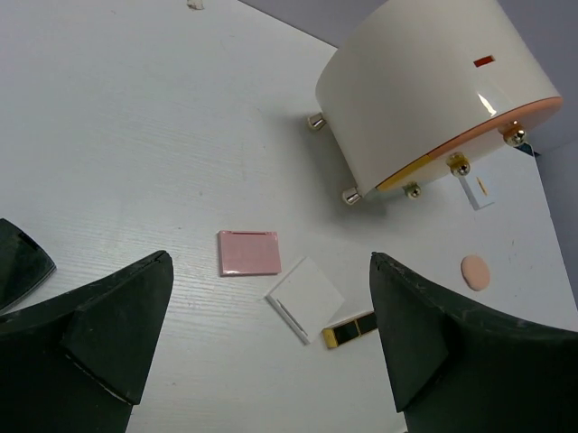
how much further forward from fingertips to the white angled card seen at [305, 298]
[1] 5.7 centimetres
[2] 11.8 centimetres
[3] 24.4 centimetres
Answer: 2
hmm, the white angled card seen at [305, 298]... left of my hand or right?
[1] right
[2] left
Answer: 1
